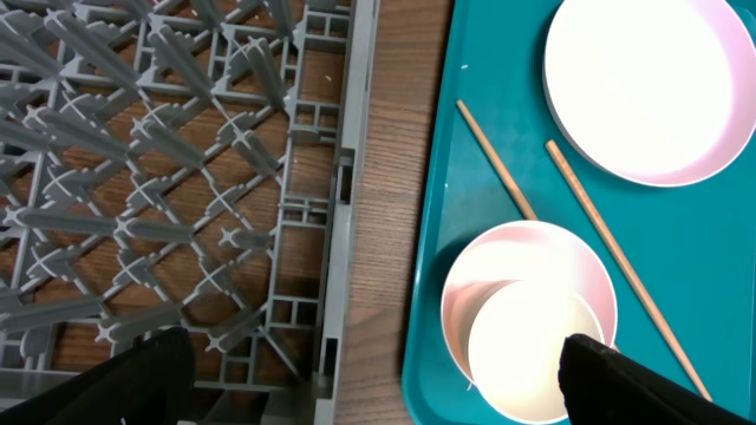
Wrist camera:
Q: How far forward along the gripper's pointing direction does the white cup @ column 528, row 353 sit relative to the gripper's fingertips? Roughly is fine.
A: 86mm
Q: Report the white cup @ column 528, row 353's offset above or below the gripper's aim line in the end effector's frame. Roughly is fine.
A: 91mm down
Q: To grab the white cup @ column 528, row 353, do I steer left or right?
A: Right
